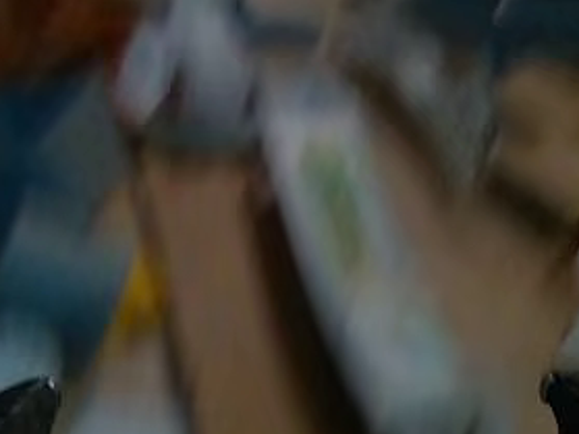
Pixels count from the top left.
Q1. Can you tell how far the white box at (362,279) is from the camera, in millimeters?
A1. Depth: 201 mm.

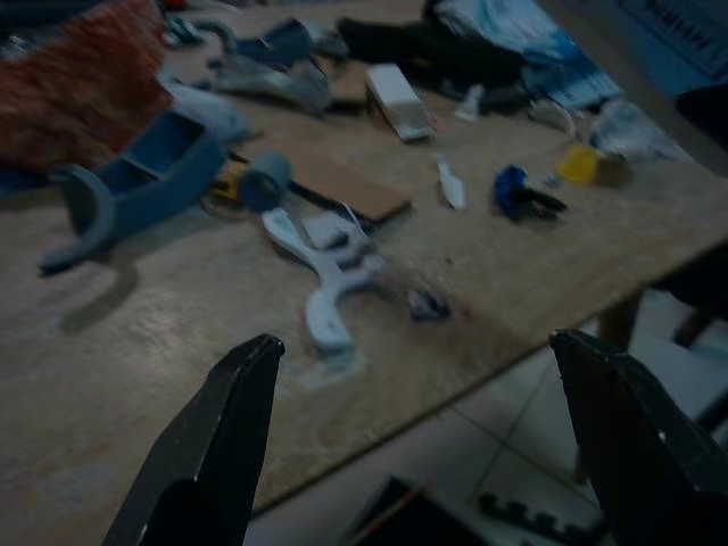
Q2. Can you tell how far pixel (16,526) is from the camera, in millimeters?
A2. Depth: 151 mm.

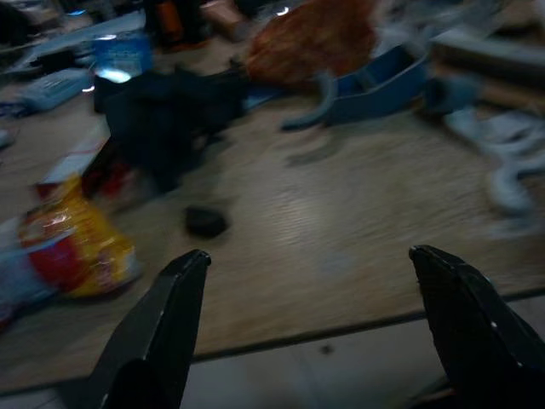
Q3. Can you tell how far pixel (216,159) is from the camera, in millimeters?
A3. Depth: 290 mm.

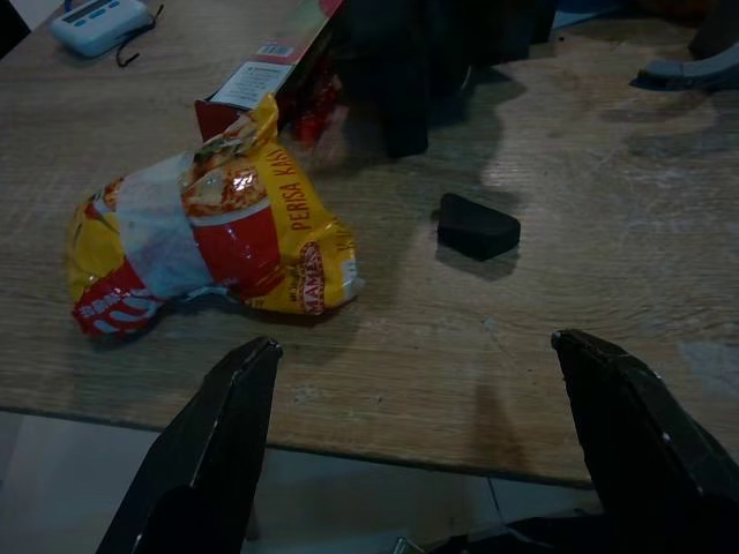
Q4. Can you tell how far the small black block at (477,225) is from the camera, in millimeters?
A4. Depth: 173 mm.

